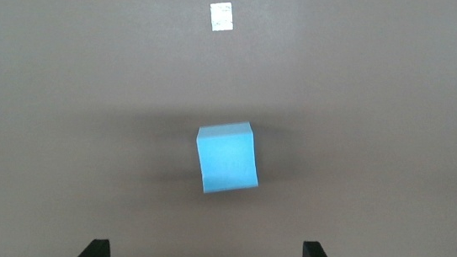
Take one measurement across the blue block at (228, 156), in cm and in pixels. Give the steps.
Real span ≈ 5.9 cm
Edge pixels: (199, 160), (254, 153)
Span in the image = √((254 - 199)² + (160 - 153)²) = 55 px
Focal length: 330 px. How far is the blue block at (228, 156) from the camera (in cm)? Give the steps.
Distance from the camera = focal length · real span / span in the image = 330 · 5.9 / 55 = 35.4 cm
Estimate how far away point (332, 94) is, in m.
0.398
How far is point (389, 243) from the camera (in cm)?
44.2
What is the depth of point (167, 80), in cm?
38.8
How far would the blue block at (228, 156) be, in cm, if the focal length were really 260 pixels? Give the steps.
Distance from the camera = focal length · real span / span in the image = 260 · 5.9 / 55 = 27.9 cm
